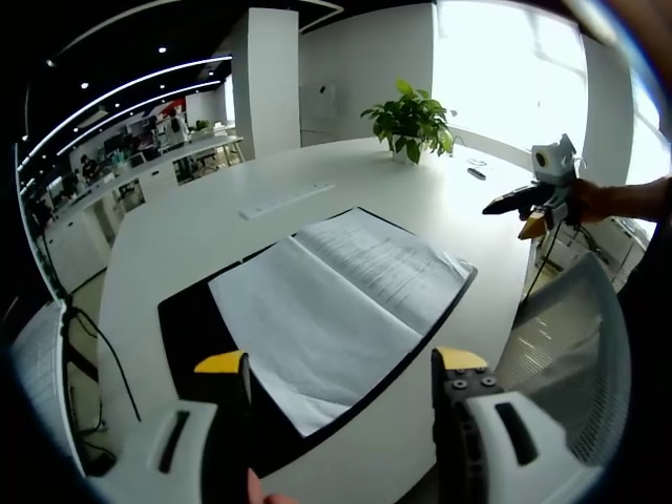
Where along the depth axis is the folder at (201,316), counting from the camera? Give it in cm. 27.7 cm
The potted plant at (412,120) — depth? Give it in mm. 723 mm
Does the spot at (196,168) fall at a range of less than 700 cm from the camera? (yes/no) yes
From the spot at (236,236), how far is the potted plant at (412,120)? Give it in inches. 29.6 in
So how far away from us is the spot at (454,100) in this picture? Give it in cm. 173.6 cm
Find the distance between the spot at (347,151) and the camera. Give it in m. 1.043 m
